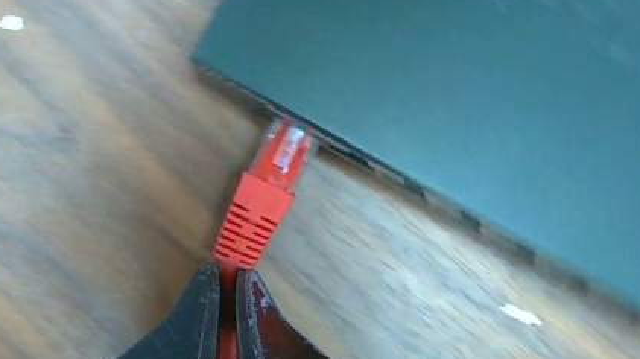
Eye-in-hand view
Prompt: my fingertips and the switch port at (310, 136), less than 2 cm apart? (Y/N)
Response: N

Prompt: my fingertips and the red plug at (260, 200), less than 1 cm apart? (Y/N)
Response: N

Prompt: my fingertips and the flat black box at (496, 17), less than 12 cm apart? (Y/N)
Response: Y

